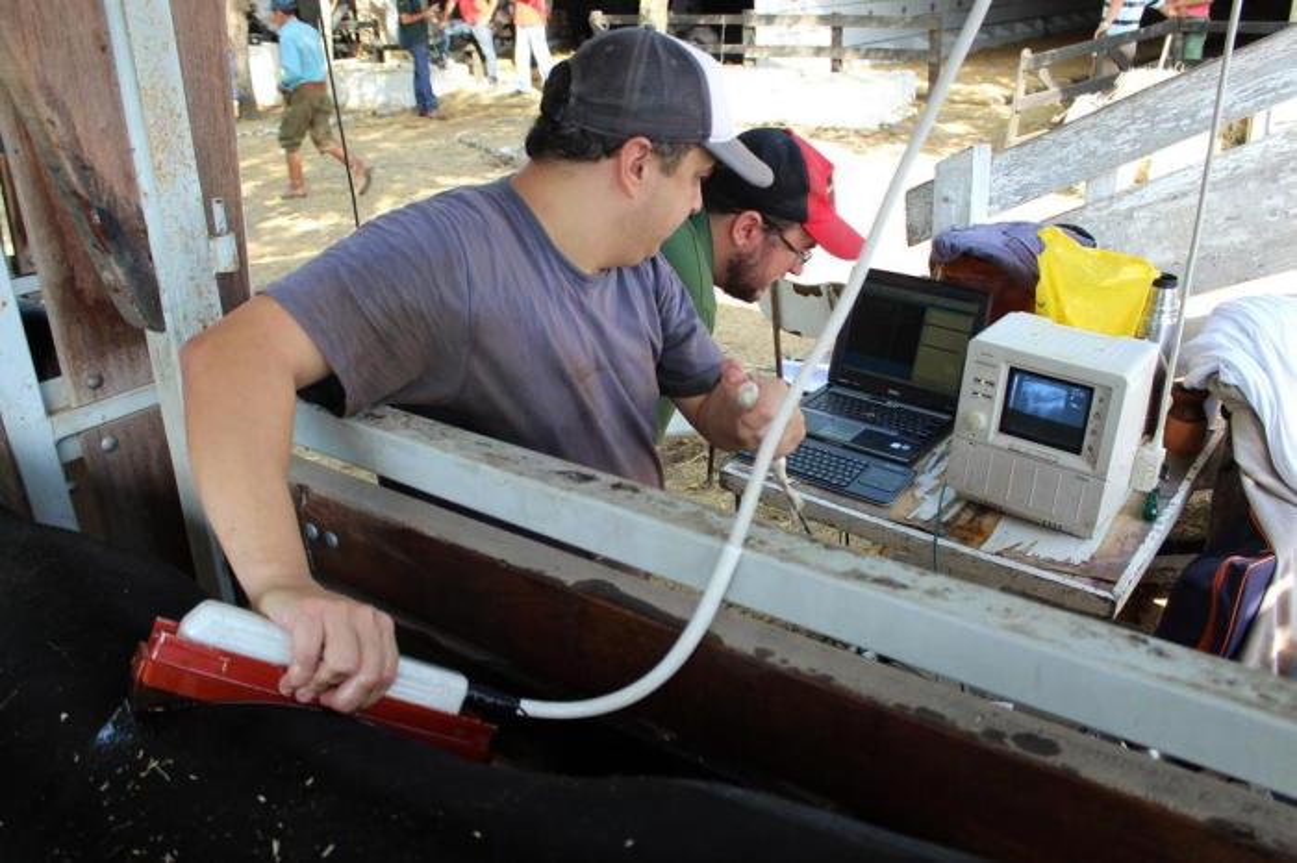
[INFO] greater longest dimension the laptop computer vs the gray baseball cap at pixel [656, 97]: the laptop computer
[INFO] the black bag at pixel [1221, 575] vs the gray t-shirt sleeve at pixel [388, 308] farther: the black bag
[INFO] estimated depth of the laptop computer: 9.5 feet
